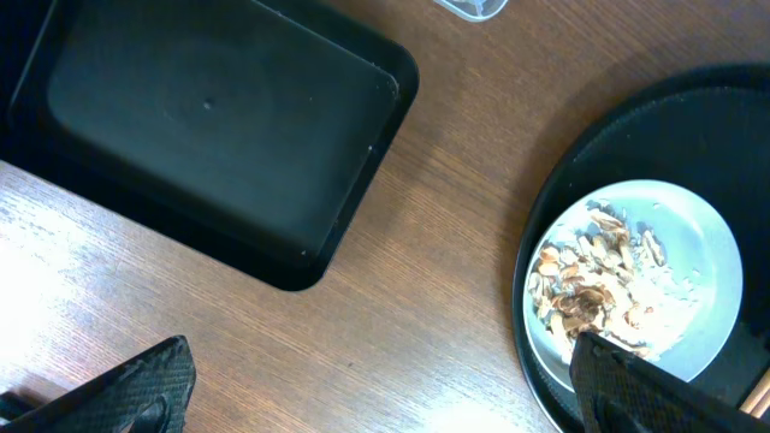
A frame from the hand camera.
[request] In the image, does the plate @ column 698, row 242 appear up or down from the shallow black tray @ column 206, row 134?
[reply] down
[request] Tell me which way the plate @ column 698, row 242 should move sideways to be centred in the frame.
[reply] left
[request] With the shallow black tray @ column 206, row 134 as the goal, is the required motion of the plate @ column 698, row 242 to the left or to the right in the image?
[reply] left
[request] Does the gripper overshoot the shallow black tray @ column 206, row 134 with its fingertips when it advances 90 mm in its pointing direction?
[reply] No.
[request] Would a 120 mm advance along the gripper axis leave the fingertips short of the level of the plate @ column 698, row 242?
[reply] Yes.
